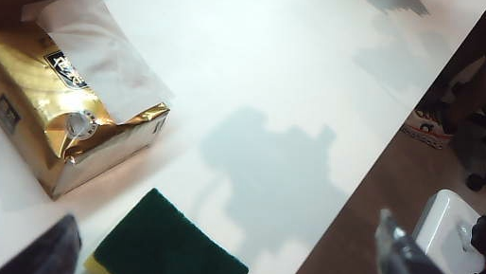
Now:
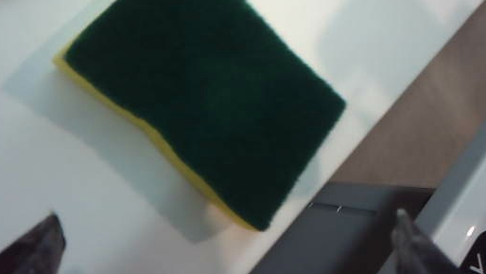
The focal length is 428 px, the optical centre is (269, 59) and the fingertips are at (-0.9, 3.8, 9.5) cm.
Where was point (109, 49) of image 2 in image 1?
[113, 249]
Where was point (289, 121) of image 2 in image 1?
out of view
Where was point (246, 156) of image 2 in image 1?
out of view
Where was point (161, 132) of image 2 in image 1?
out of view
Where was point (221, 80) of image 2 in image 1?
[173, 260]
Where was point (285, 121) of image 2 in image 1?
out of view
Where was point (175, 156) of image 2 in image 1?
out of view
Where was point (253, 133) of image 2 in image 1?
out of view
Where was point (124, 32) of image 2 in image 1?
[121, 239]
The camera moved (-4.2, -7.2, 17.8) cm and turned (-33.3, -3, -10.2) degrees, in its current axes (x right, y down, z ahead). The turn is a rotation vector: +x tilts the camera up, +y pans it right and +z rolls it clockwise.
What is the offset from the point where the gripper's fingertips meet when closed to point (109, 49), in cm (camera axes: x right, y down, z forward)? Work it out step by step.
In image 1: (113, 249)
Lens distortion: small
With the camera's turn undone = (113, 249) rotated by (33.3, 3, 10.2) degrees = (139, -37)
Shift in y = -37 − 49 = -86 px
Pixels from centre = -37 − 59 = -96 px
Depth = (focal length × move down − pixels from centre × move ahead) / shift = (428 × (-7.2) − (-96) × 17.8) / (-86) = (-3081.6 − (-1708.8)) / (-86) = -1372.8 / (-86) = 16.0 cm
Right of the camera = (x − centre x) × depth / focal length = (109 − 269) × 16.0 / 428 = -6.0 cm
Down from the camera = (y − centre y) × depth / focal length = (49 − 59) × 16.0 / 428 = -0.4 cm
Offset = (right, down, depth) − fingertips = (-6.0, -0.4, 16.0) − (-0.9, 3.8, 9.5) = (-5.1, -4.2, 6.5) cm
Is that point where the fingertips would close? no
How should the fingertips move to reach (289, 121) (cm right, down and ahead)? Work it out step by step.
In image 1: out of view, so can't triangulate
Estimated depth ≈ 18.1 cm
Right of the camera = (x − centre x) × depth / focal length = (289 − 269) × 18.1 / 428 = 0.8 cm
Down from the camera = (y − centre y) × depth / focal length = (121 − 59) × 18.1 / 428 = 2.6 cm
Offset = (right, down, depth) − fingertips = (0.8, 2.6, 18.1) − (-0.9, 3.8, 9.5) = (1.7, -1.2, 8.6) cm
Is that point where the fingertips would close? no
